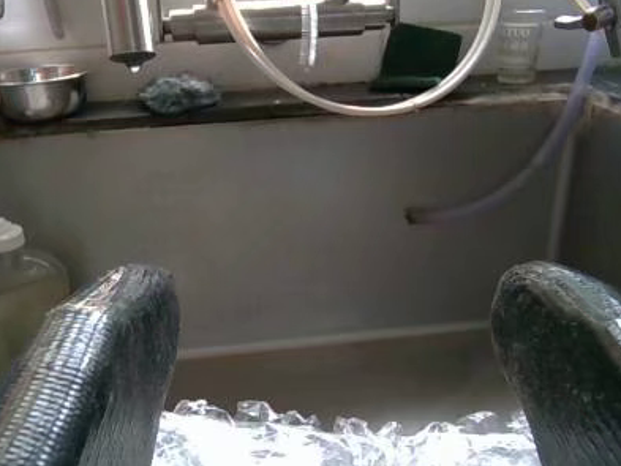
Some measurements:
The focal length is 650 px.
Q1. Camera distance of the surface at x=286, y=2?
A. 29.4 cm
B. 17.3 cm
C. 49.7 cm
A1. C. 49.7 cm

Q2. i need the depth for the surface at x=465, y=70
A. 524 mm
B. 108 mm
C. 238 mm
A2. A. 524 mm

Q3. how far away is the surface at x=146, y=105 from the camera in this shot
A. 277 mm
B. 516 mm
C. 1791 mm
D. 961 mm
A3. B. 516 mm

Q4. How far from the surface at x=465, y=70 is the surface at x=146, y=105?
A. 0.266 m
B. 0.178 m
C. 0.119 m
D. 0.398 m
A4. A. 0.266 m

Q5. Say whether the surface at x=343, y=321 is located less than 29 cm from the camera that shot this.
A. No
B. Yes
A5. A. No

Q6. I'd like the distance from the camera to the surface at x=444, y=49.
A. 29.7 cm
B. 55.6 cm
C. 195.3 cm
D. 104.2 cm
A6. B. 55.6 cm

